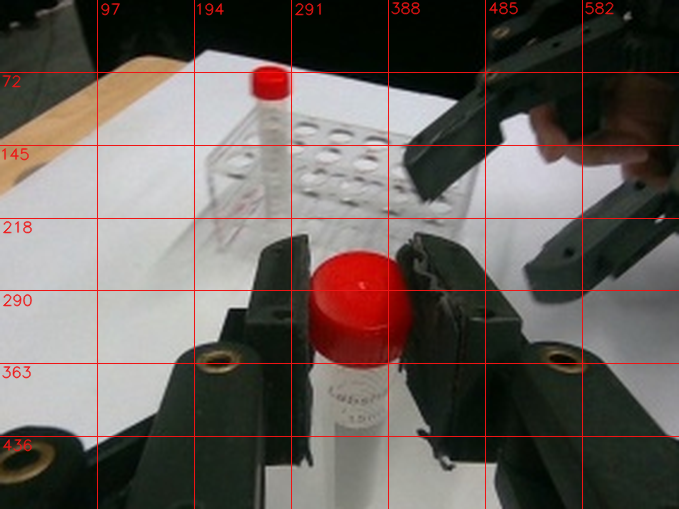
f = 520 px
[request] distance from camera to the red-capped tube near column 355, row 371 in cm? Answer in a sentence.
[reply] Its depth is about 8.9 cm.
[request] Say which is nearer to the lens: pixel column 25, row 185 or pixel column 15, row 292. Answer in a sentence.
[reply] Pixel column 15, row 292 is the nearer one.
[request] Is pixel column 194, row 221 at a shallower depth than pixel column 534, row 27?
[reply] Nope.
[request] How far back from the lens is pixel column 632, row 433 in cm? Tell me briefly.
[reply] 5.7 cm.
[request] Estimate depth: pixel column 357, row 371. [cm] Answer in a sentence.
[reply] Pixel column 357, row 371 sits about 8.8 cm away.
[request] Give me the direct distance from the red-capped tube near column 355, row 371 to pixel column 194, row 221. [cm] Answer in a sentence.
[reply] My estimate is 31.2 cm.
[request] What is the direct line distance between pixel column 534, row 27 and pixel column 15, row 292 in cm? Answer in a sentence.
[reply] My estimate is 32.3 cm.
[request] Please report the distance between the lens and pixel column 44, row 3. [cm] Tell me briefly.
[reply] About 217.8 cm from the camera.
